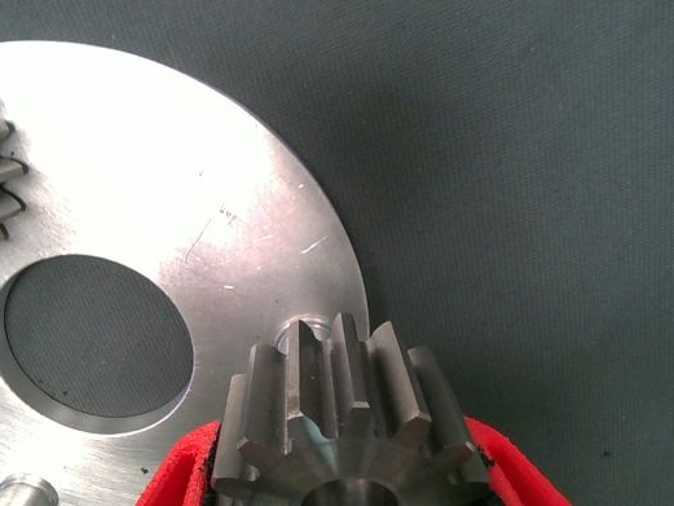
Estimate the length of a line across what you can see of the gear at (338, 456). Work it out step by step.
True span: about 4.2 cm
Edge pixels: (219, 434), (488, 484)
Apparent span = sqrt((488 - 219)^2 + (484 - 434)^2) = 274 px
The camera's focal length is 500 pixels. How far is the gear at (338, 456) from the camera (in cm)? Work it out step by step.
Depth = focal length * true span / apparent span = 500 * 4.2 / 274 = 7.7 cm
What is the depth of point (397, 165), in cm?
11.3
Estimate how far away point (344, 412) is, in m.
0.072
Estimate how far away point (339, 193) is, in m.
0.116
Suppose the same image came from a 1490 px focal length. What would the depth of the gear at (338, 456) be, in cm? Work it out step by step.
Depth = focal length * true span / apparent span = 1490 * 4.2 / 274 = 22.8 cm
